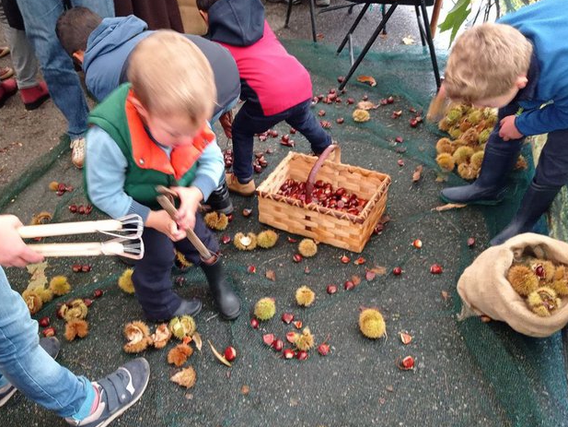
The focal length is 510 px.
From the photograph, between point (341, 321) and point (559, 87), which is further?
point (341, 321)

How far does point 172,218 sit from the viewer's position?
1655 millimetres

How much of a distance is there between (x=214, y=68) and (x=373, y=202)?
3.15 ft

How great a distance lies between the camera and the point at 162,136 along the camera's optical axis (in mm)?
1474

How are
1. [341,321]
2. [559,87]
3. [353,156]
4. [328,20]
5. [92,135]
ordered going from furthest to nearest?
[328,20] > [353,156] > [341,321] > [559,87] > [92,135]

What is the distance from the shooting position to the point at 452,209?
2.80 meters

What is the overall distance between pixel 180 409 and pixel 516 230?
175 centimetres

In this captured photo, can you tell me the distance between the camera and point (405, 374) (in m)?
2.04

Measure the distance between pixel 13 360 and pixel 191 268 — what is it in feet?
3.79

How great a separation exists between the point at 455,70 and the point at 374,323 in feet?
3.36

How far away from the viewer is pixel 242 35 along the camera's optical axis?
2387 mm

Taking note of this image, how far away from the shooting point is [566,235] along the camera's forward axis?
7.55 feet

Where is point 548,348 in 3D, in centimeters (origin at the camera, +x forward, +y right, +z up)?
(211, 107, -55)

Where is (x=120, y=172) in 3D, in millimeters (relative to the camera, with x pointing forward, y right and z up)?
(1556, -508, 125)

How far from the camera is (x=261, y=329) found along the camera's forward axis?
7.25 feet

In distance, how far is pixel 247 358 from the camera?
210 centimetres

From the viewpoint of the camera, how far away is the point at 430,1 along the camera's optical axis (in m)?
3.49

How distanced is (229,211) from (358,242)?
74 centimetres

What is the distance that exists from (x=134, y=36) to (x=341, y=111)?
1.79 m

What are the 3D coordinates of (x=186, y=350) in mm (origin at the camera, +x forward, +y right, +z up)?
(2066, -403, -566)

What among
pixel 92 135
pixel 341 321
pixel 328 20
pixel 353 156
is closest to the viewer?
pixel 92 135

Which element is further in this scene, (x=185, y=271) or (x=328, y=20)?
(x=328, y=20)

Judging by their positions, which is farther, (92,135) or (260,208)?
(260,208)
